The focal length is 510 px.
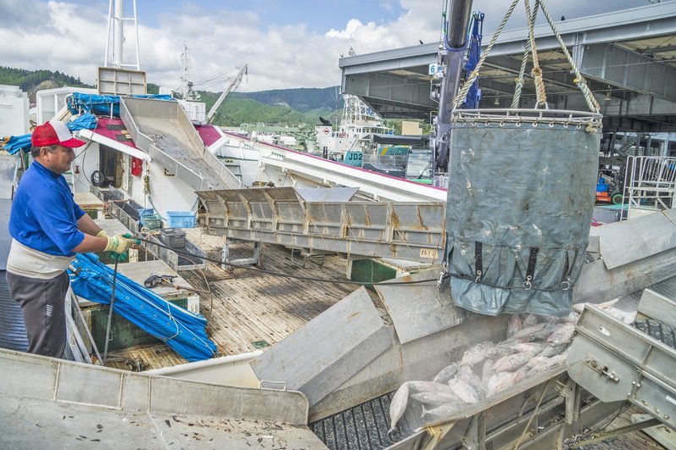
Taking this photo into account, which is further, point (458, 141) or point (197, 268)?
point (197, 268)

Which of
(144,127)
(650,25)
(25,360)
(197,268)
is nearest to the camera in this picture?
(25,360)

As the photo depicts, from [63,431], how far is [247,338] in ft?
17.4

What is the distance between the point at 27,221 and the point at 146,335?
4.53m

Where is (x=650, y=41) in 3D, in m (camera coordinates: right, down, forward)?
(8.84, -5.19, 14.31)

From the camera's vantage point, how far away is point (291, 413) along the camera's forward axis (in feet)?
13.7

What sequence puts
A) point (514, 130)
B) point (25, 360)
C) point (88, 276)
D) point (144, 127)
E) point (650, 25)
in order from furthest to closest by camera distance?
point (144, 127) → point (650, 25) → point (88, 276) → point (514, 130) → point (25, 360)

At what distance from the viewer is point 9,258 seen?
371 centimetres

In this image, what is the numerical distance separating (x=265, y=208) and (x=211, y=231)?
2.29m

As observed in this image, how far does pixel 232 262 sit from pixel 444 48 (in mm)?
6859

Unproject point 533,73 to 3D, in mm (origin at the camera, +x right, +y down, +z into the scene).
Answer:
(1787, -1385, 4608)

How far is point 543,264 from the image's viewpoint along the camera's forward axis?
4.22 meters

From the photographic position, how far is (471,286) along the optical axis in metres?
4.49

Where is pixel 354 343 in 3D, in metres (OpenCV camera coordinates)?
(0.15, 1.08, 4.58)

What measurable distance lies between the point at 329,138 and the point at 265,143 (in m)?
32.4

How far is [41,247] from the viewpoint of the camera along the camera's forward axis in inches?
142

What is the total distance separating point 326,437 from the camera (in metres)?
4.29

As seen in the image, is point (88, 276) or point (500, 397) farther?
point (88, 276)

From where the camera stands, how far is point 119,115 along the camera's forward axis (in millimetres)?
16537

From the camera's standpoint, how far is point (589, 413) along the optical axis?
4690 millimetres

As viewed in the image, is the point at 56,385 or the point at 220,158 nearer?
the point at 56,385

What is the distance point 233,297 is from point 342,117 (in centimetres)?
5231

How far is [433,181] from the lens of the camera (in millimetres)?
13513
